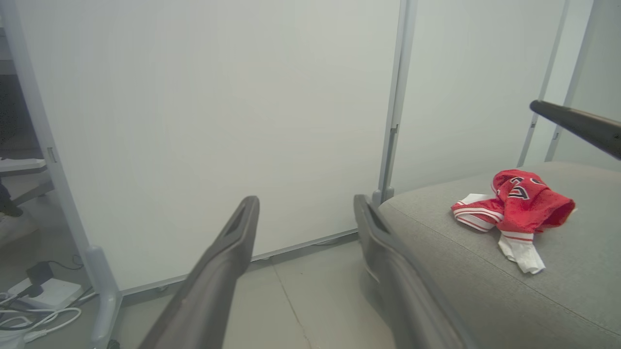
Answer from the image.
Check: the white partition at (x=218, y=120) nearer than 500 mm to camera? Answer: Nope.
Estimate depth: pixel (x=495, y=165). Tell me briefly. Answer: About 1336 mm.
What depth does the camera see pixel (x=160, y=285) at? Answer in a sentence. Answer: Pixel (x=160, y=285) sits about 680 mm away.
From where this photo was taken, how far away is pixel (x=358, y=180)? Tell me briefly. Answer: 901 mm.
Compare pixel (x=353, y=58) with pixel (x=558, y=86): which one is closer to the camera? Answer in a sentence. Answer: Pixel (x=353, y=58) is nearer.
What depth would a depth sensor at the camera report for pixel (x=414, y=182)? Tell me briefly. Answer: 1055 mm or so.
